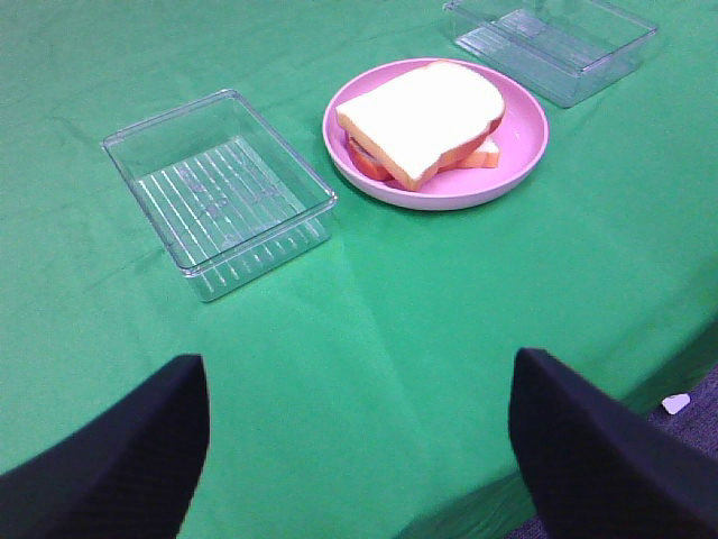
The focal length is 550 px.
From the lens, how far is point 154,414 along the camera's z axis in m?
0.092

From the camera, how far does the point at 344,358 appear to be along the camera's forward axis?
39.9 cm

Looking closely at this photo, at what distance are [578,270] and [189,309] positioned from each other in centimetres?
30.9

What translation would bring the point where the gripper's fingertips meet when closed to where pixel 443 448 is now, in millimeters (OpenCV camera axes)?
(56, 99, 236)

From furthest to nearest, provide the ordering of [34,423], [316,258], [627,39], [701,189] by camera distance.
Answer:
1. [627,39]
2. [701,189]
3. [316,258]
4. [34,423]

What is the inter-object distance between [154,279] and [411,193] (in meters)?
0.223

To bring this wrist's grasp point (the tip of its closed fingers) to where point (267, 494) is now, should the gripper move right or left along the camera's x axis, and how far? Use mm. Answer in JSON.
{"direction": "left", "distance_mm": 55}

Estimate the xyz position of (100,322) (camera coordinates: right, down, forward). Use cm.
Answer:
(-19.6, 6.0, 42.6)

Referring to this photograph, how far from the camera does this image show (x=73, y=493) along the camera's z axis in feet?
0.225

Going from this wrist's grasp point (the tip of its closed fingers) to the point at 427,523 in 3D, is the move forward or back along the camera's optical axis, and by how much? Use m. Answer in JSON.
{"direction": "forward", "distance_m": 0.217}

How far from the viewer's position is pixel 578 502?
0.091m

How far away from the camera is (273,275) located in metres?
0.450

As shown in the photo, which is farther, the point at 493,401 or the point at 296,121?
the point at 296,121

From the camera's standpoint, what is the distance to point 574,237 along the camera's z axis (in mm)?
466

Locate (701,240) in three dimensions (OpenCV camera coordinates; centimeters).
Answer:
(28.5, -0.3, 46.1)

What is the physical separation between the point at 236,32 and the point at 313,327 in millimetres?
455

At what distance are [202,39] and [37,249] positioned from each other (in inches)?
13.74

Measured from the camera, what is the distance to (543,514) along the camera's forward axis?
105mm

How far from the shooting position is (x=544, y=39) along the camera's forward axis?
0.665 m

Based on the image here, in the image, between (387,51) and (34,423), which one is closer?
(34,423)

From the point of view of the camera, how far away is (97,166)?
0.544 metres

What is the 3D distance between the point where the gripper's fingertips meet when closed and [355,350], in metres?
0.286

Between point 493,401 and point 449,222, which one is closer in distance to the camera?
point 493,401

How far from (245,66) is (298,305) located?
13.83 inches

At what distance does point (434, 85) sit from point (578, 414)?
0.484 meters

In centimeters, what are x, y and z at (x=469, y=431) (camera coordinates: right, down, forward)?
(7.4, 12.2, 36.3)

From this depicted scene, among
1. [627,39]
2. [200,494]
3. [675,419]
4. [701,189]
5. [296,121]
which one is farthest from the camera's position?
[675,419]
